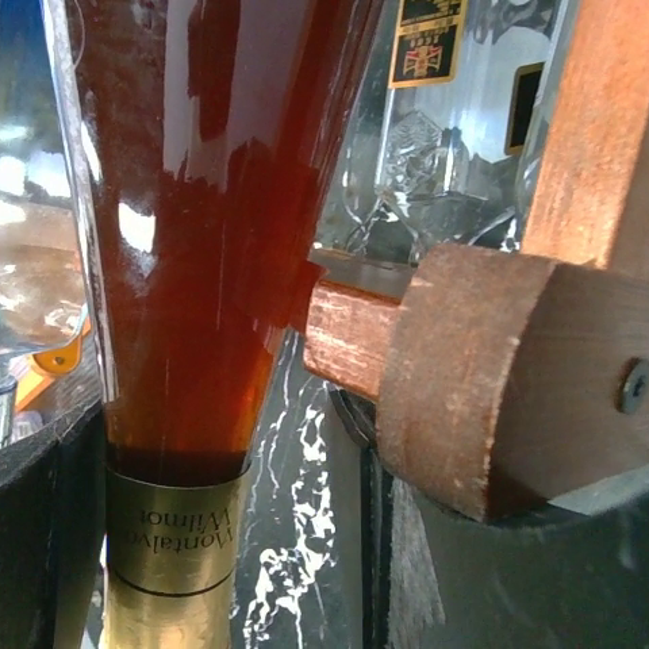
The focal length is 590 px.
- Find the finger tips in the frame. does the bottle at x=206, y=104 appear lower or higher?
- higher
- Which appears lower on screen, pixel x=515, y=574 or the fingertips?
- pixel x=515, y=574
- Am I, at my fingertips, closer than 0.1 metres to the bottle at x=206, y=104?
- yes
